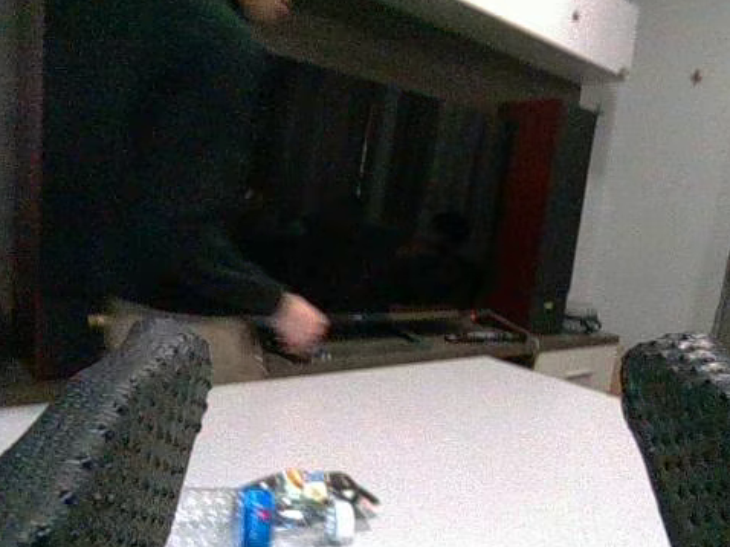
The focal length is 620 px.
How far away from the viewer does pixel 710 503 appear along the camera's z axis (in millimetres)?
77

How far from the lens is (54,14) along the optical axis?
1.054 metres

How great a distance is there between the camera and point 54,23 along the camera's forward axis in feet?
3.465

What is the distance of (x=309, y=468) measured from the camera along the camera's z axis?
2.041 feet

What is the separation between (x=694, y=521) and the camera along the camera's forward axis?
3.18 inches

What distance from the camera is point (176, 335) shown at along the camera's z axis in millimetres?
91

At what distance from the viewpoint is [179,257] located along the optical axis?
2.995ft

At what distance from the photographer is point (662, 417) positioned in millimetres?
89

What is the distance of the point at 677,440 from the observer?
0.085 meters
